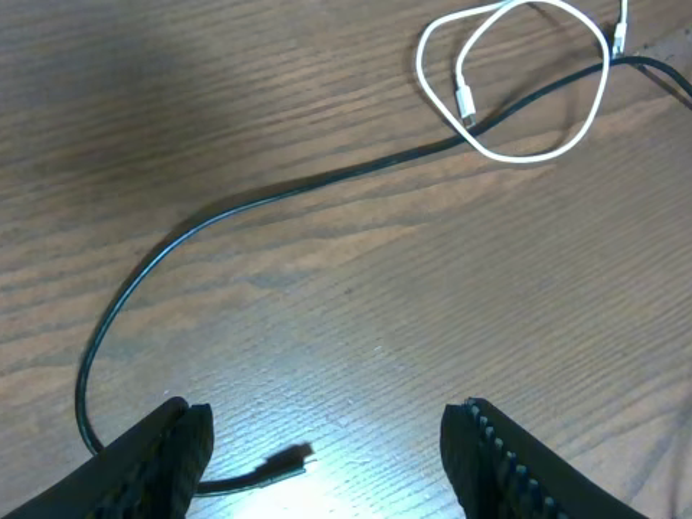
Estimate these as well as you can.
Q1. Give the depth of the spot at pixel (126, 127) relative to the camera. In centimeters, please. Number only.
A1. 24.3

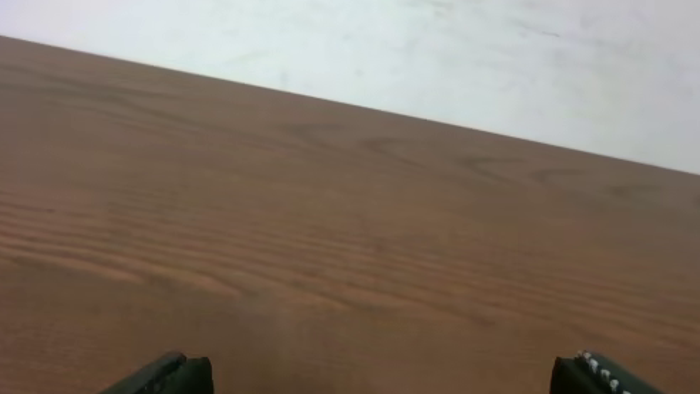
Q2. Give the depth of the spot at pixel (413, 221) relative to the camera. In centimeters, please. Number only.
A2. 41.7

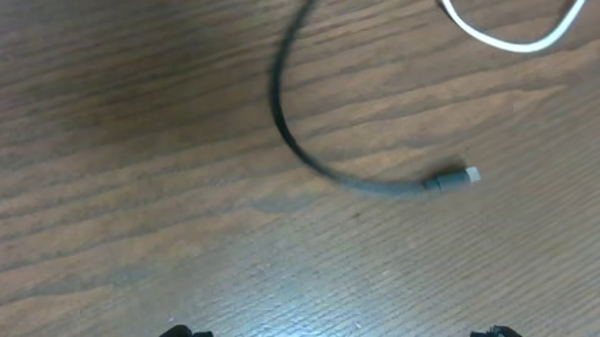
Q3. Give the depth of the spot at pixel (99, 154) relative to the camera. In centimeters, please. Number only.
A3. 23.0

